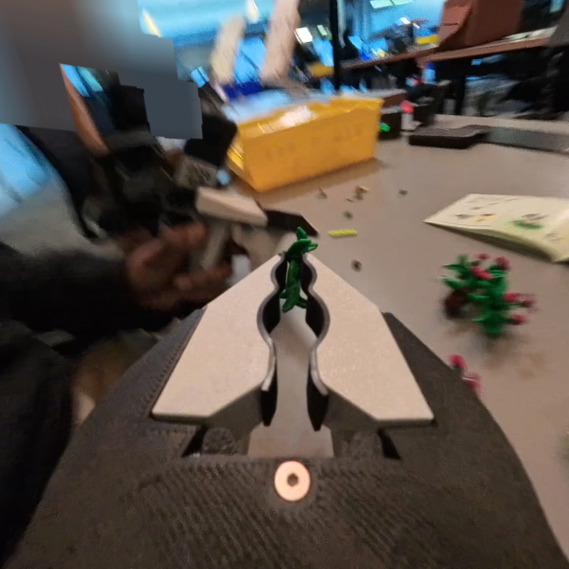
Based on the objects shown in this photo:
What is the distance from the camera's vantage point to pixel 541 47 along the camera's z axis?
142.8cm

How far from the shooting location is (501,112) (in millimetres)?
2265

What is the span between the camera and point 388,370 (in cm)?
7.4

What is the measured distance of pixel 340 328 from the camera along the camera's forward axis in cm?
8.8

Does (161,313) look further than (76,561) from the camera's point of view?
Yes

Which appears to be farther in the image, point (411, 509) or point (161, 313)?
point (161, 313)

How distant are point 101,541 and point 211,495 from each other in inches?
0.63

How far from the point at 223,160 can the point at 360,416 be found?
295mm

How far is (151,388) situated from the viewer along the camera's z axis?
7.1 cm

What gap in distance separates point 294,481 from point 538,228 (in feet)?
1.139

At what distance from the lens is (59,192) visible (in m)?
3.857

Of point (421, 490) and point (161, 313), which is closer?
point (421, 490)

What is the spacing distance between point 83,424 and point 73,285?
0.295m

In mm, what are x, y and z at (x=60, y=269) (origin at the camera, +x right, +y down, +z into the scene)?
(-229, -16, 306)

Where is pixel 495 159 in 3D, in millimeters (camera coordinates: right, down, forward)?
(358, -212, 473)

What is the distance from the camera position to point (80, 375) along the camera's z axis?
0.262m

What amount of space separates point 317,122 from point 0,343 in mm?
519

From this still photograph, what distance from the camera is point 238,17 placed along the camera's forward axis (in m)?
2.105

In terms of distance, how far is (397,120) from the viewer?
662 millimetres

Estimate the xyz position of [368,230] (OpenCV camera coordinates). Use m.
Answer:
(0.108, -0.069, 0.363)

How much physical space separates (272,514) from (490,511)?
3.7 centimetres
